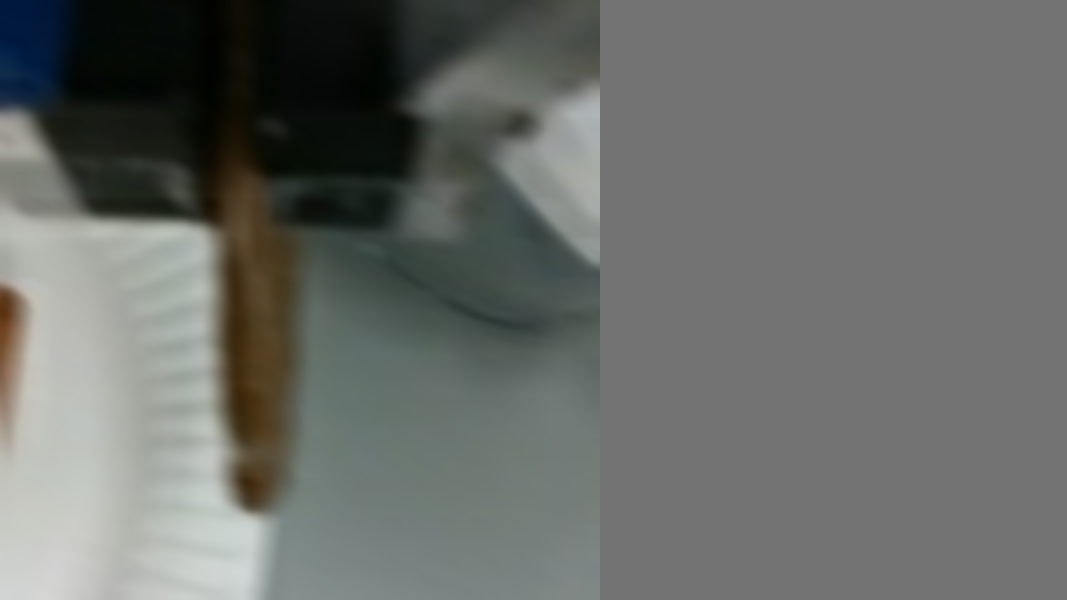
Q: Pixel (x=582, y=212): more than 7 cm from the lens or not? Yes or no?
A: Yes
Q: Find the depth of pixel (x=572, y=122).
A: 15.8 cm
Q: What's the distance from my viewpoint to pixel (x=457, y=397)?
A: 25.6 cm
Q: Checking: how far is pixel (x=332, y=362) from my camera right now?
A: 23.6 cm
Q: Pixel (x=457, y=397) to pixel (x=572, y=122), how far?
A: 12.2 cm
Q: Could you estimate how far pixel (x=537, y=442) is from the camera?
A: 26.6 cm
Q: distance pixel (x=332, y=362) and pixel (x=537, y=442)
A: 8.5 cm
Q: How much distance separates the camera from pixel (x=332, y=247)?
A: 24.4 cm
